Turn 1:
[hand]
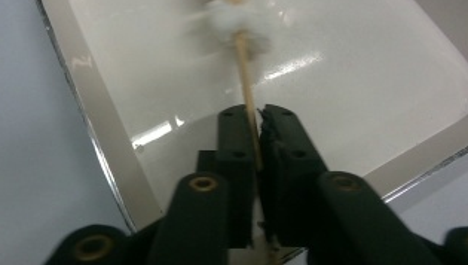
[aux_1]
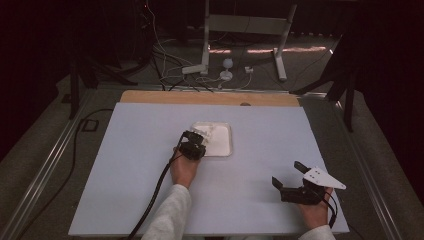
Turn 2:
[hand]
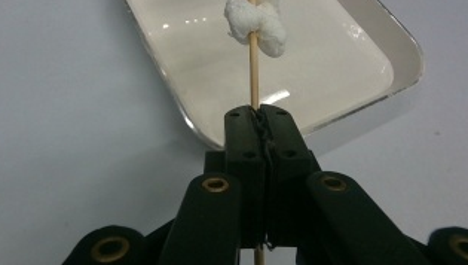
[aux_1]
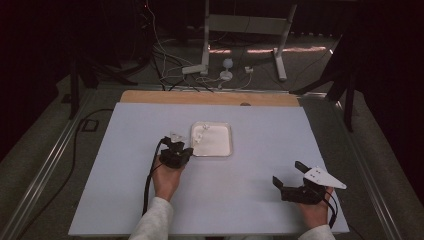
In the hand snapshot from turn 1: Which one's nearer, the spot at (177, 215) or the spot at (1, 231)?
spot at (177, 215)
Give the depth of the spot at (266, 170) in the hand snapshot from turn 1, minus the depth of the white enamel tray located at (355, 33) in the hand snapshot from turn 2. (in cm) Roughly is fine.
-13
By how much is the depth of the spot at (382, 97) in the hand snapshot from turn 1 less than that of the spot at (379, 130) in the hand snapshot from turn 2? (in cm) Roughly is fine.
6
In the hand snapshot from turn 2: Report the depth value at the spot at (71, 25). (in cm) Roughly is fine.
18
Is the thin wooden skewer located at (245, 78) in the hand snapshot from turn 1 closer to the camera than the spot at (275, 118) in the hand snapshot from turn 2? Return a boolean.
false
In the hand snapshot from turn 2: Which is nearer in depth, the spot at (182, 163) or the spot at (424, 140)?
spot at (182, 163)
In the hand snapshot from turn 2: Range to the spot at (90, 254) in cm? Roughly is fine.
6
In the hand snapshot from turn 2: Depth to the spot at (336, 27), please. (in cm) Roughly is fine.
21
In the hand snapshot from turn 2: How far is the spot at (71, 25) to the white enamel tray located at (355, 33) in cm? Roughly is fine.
18
